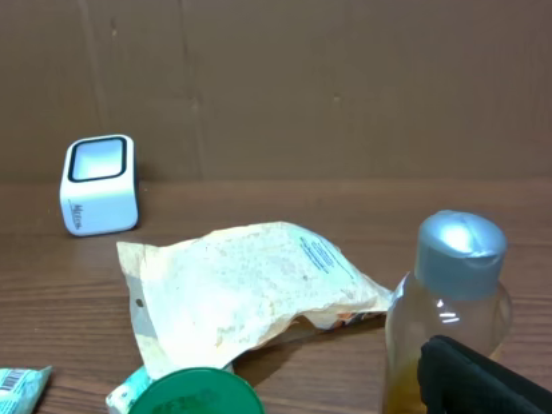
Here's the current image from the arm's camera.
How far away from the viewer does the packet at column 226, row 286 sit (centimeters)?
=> Maybe 34.0 centimeters.
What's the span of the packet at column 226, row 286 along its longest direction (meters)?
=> I make the packet at column 226, row 286 about 0.189 meters.
